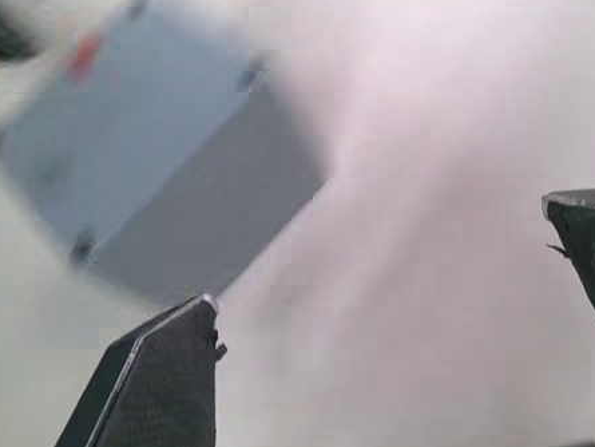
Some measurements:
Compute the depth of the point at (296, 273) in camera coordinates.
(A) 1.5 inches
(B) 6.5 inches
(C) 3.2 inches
B
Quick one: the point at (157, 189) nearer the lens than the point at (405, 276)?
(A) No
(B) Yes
B
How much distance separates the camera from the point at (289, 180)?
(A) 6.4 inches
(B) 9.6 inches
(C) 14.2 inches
A
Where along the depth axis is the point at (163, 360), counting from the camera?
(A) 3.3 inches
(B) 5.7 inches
A
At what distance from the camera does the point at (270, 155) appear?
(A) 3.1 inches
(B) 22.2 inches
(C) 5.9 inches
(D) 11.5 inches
C
